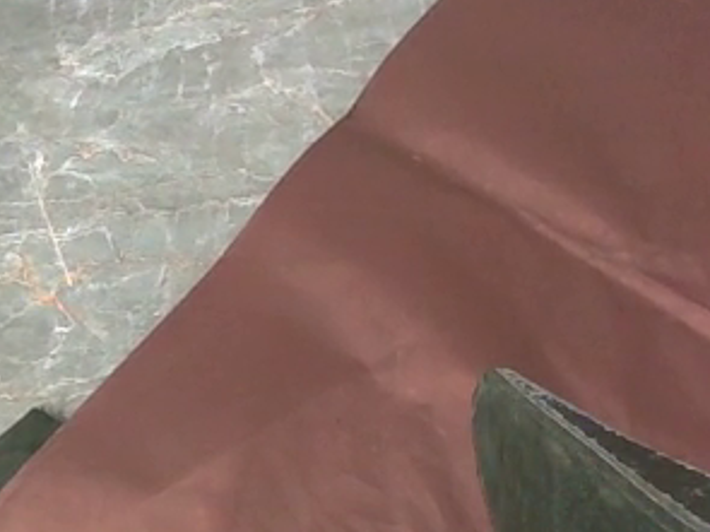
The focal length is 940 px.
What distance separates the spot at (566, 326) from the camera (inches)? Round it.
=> 15 in, roughly.
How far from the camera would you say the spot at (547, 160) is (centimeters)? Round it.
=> It's about 42 cm away.
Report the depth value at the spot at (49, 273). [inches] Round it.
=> Depth: 18 in.
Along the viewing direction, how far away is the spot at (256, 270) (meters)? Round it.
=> Depth: 0.43 m.
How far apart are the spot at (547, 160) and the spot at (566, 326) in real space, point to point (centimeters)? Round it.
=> My estimate is 8 cm.
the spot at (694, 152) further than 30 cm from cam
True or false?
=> true
